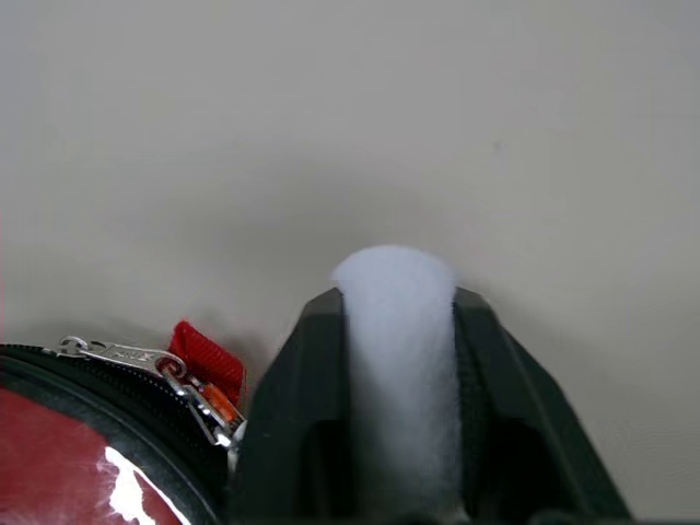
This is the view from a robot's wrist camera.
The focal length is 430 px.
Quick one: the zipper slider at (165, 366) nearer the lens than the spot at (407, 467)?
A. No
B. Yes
A
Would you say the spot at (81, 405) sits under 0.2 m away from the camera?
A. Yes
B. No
A
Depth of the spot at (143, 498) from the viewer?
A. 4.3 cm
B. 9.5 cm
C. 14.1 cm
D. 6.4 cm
B
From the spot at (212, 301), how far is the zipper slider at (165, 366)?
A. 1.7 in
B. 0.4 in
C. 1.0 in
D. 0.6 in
C
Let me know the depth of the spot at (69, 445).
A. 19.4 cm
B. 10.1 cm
B
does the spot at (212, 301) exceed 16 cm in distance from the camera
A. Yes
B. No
B
